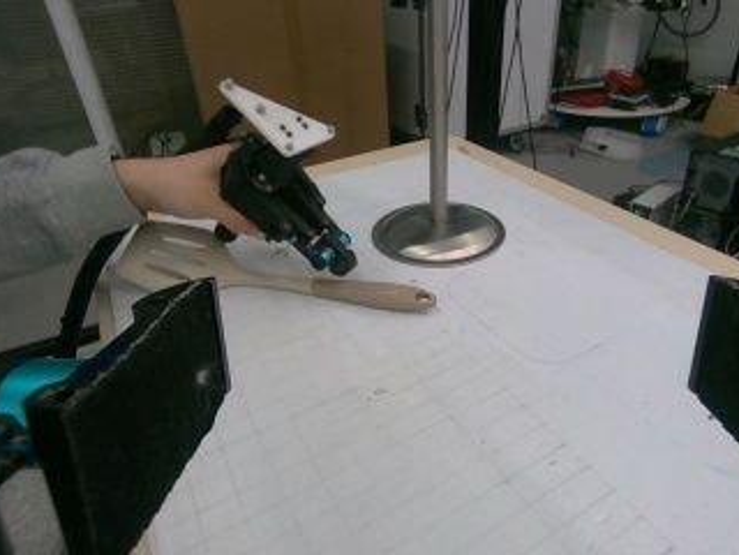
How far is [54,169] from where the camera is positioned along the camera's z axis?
0.433m

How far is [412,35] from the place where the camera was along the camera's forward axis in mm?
2529

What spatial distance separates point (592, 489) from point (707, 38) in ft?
12.437

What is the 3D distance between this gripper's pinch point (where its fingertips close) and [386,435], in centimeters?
24.1

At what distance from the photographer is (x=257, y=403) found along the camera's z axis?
367 millimetres

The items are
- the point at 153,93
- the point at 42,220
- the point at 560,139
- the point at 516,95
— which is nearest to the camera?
the point at 42,220

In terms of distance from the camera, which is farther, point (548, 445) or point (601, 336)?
point (601, 336)

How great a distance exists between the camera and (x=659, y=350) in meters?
0.373

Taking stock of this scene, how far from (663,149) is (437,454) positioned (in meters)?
3.045

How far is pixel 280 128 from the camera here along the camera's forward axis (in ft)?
1.275

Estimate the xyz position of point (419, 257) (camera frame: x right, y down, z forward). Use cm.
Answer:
(5.1, -2.0, 51.0)

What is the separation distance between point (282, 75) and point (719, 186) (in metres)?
1.638

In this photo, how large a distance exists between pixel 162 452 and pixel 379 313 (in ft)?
1.227

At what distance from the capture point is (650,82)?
10.033ft

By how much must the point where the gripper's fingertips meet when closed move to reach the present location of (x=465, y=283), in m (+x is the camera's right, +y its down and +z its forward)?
(0.075, -0.001, 0.363)

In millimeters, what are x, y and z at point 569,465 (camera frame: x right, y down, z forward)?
(122, 115, 298)

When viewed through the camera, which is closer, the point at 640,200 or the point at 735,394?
the point at 735,394

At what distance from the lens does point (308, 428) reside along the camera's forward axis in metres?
0.343

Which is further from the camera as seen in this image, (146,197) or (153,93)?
(153,93)

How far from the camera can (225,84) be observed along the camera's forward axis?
38.3cm

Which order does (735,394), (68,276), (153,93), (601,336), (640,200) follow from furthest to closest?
(153,93) > (68,276) > (640,200) > (601,336) > (735,394)

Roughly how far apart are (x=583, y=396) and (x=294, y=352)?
0.727 ft

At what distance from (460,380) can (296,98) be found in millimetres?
1939

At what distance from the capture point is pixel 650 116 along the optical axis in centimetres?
286.5

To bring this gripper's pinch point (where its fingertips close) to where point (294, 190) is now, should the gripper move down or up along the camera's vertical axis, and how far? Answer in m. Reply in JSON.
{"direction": "up", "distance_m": 0.083}

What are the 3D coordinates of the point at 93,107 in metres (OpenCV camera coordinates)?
(-1.207, -0.746, 2.276)

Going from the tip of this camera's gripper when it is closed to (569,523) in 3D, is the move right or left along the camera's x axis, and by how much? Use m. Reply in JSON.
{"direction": "right", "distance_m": 0.093}
